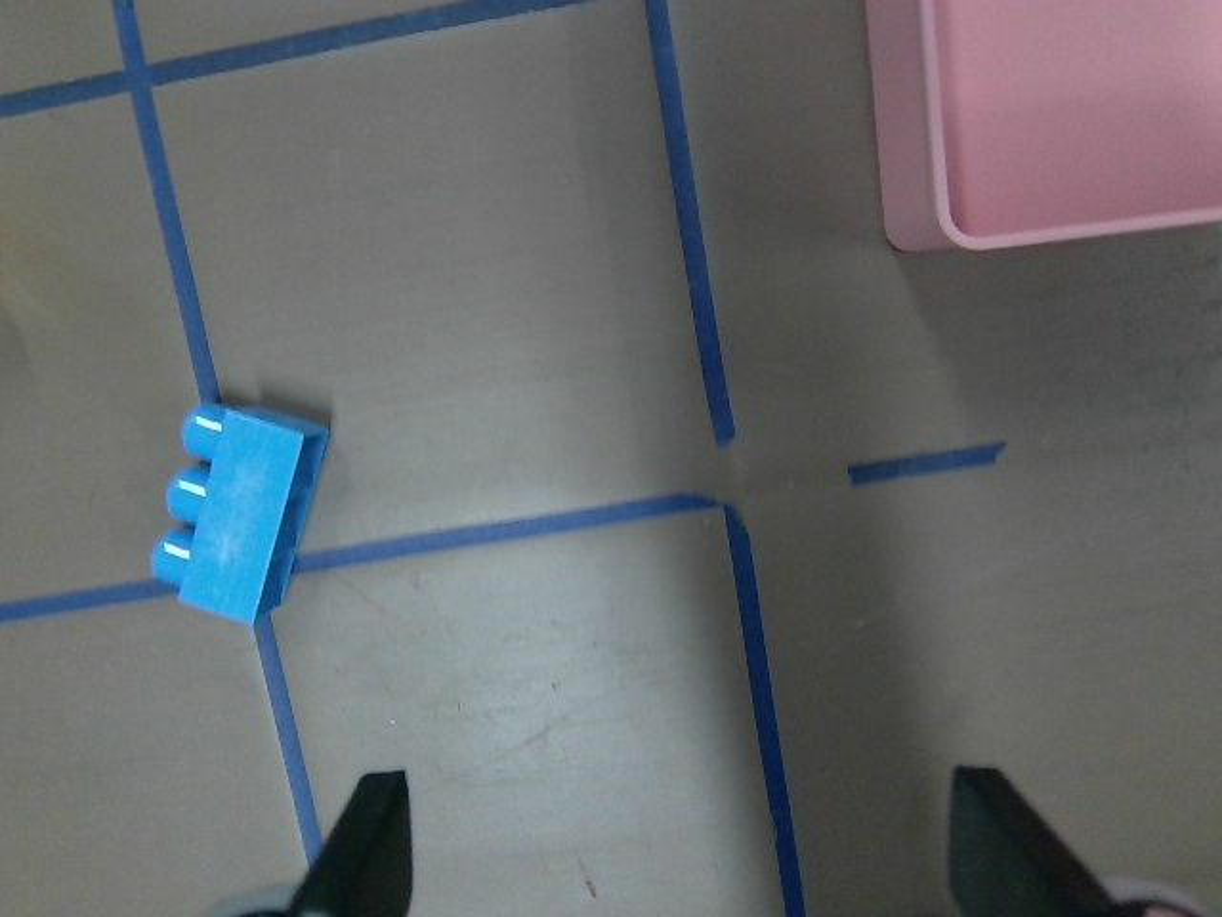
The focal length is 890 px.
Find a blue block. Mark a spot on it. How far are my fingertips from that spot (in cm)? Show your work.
Where the fingertips would meet: pixel (684, 779), depth ~ 16.0 cm
Blue block: pixel (243, 501), depth ~ 39.9 cm
Ahead = object depth - fingertip depth = 39.9 - 16.0 = 23.9 cm
Right of the fingertips ~ -18.0 cm
Down from the fingertips ~ -4.0 cm
Distance = sqrt(ahead**2 + right**2 + down**2) = sqrt(23.9**2 + (-18.0)**2 + (-4.0)**2) = 30.2 cm
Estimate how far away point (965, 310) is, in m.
0.408
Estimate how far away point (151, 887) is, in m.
0.464
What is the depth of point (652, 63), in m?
0.397
